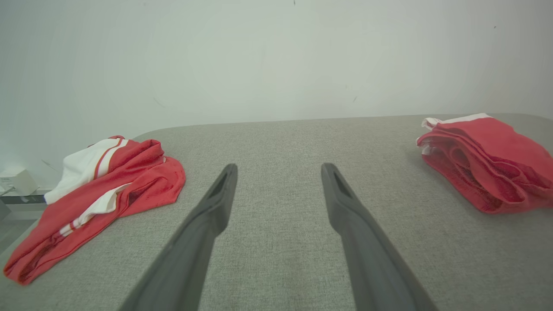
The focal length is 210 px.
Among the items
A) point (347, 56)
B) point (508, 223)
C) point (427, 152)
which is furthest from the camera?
point (347, 56)

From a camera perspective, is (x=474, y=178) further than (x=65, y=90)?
No

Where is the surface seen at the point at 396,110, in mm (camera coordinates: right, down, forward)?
(374, -123, 649)

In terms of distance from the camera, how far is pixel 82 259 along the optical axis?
201 millimetres

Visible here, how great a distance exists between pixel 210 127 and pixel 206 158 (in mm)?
145

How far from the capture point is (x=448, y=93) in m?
0.630

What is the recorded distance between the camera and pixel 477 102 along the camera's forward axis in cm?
64.8

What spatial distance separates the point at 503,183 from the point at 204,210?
27.8cm

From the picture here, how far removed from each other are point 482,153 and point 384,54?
45.1 centimetres

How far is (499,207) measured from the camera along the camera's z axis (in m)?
0.203

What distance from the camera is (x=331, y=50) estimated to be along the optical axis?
0.556 meters

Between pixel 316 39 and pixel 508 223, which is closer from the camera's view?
pixel 508 223

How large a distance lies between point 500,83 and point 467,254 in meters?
0.747

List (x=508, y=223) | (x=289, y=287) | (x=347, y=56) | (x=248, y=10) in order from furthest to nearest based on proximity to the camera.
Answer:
(x=347, y=56) → (x=248, y=10) → (x=508, y=223) → (x=289, y=287)

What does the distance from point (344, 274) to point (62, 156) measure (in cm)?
91.0

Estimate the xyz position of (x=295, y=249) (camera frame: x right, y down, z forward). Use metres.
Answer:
(0.018, 0.094, 0.199)

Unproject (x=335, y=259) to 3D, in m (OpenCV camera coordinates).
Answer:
(0.054, 0.100, 0.190)

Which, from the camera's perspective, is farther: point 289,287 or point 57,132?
point 57,132

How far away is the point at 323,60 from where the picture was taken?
56.7cm

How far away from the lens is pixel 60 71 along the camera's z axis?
0.542m

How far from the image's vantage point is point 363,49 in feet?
1.832

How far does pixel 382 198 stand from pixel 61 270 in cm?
34.1

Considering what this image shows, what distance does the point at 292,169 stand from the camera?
11.41 inches
